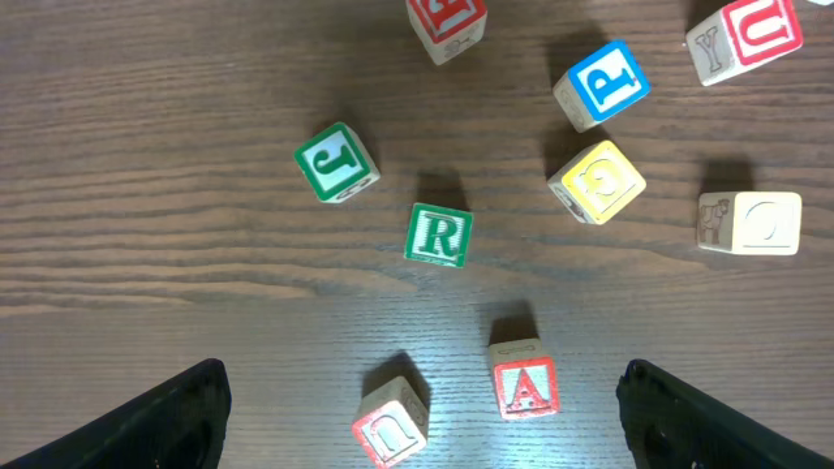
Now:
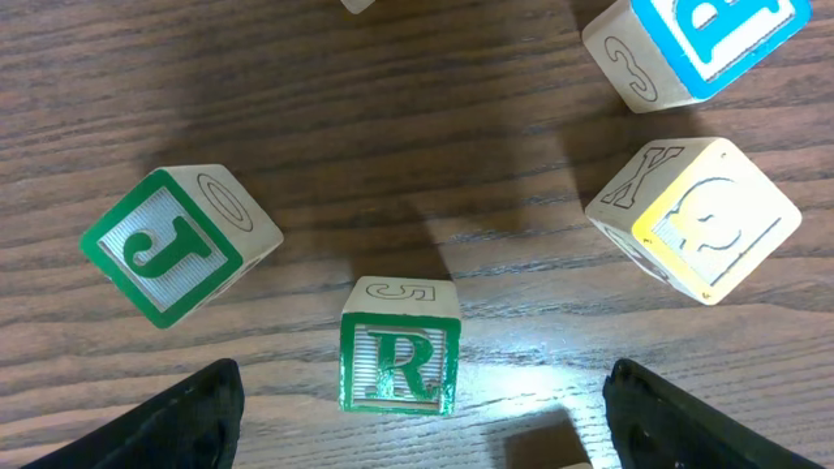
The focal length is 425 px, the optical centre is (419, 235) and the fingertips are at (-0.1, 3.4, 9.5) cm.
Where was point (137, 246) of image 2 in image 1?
[320, 158]
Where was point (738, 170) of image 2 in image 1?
[615, 156]
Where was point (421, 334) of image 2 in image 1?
[451, 220]
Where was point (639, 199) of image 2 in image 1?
[568, 168]
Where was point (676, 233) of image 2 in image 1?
[584, 184]
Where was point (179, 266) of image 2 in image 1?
[338, 170]
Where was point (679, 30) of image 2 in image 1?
[589, 89]
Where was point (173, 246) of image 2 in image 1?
[338, 160]
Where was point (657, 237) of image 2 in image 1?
[574, 185]
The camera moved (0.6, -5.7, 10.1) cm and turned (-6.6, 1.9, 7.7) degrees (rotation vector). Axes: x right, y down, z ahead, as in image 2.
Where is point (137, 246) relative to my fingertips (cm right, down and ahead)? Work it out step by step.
In image 1: (320, 158)
Lens distortion: small
With the camera's turn undone = (320, 158) rotated by (6.6, -1.9, -7.7) degrees = (289, 121)
Disparity in x = 289 - 137 = 152 px
Pixels from centre = 289 - 419 = -130 px
Depth = (focal length * move right - pixels from centre * move ahead) / disparity = (425 * 0.6 - (-130) * 10.1) / 152 = (255 - (-1313)) / 152 = 1568 / 152 = 10.3 cm
Right of the camera = (x - centre x) * depth / focal length = (137 - 419) * 10.3 / 425 = -6.8 cm
Down from the camera = (y - centre y) * depth / focal length = (246 - 235) * 10.3 / 425 = 0.3 cm
Offset = (right, down, depth) - fingertips = (-6.8, 0.3, 10.3) - (-0.1, 3.4, 9.5) = (-6.7, -3.1, 0.8) cm
Between the fingers? no
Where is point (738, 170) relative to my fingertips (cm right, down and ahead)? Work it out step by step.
In image 1: (615, 156)
Lens distortion: small
With the camera's turn undone = (615, 156) rotated by (6.6, -1.9, -7.7) degrees = (588, 80)
Disparity in x = 588 - 738 = -150 px
Pixels from centre = 588 - 419 = 169 px
Depth = (focal length * move right - pixels from centre * move ahead) / disparity = (425 * 0.6 - 169 * 10.1) / (-150) = (255 - 1706.9) / (-150) = -1451.9 / (-150) = 9.7 cm
Right of the camera = (x - centre x) * depth / focal length = (738 - 419) * 9.7 / 425 = 7.3 cm
Down from the camera = (y - centre y) * depth / focal length = (170 - 235) * 9.7 / 425 = -1.5 cm
Offset = (right, down, depth) - fingertips = (7.3, -1.5, 9.7) - (-0.1, 3.4, 9.5) = (7.4, -4.9, 0.2) cm
Between the fingers? no
